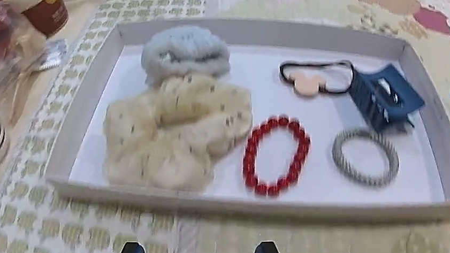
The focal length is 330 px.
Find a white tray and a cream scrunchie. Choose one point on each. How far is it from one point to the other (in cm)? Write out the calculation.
White tray: pixel (431, 187), depth ≈ 23.4 cm
Cream scrunchie: pixel (166, 134), depth ≈ 24.7 cm
Difference in the image plane ≈ 22.9 cm
Depth difference = 24.7 − 23.4 = 1.3 cm
Distance = √(difference in the image plane² + depth difference²) = √(22.9² + 1.3²) = 22.9 cm
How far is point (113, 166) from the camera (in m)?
0.24
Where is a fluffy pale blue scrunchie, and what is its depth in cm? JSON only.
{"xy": [184, 50], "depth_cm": 28.7}
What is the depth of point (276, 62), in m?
0.33
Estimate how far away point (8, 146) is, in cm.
30.2
